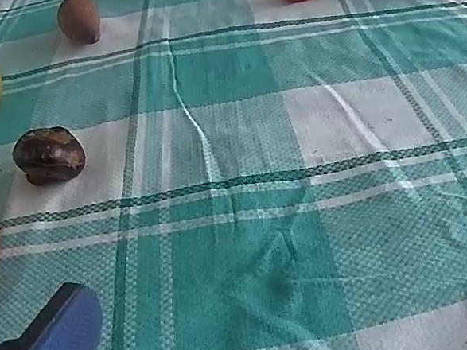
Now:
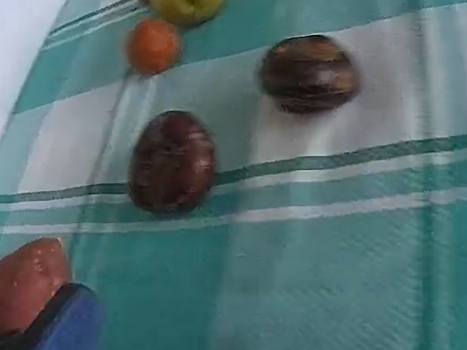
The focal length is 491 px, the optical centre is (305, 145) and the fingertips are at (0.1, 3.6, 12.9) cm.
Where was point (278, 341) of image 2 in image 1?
[16, 334]
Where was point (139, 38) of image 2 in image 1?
out of view
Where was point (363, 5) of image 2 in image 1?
[97, 112]
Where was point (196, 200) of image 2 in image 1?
out of view
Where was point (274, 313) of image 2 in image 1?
[14, 315]
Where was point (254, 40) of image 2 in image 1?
[16, 135]
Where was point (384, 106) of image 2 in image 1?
[99, 178]
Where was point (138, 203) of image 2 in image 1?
out of view
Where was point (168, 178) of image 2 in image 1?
out of view
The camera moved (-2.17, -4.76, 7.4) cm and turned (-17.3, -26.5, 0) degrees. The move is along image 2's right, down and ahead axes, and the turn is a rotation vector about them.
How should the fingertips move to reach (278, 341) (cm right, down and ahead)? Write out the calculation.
Match in image 1: (16, 334)
Lens distortion: too large to triangulate
Estimated depth ≈ 16.1 cm
Right of the camera ≈ -1.0 cm
Down from the camera ≈ 6.8 cm
Offset = (right, down, depth) − fingertips = (-1.0, 6.8, 16.1) − (0.1, 3.6, 12.9) = (-1.1, 3.2, 3.2) cm
Between the fingers? no
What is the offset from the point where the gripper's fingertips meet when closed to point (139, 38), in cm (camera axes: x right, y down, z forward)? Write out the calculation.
Match in image 1: out of view, so can't triangulate
Estimated depth ≈ 26.5 cm
Right of the camera ≈ -9.5 cm
Down from the camera ≈ -6.1 cm
Offset = (right, down, depth) − fingertips = (-9.5, -6.1, 26.5) − (0.1, 3.6, 12.9) = (-9.6, -9.7, 13.6) cm
Between the fingers? no
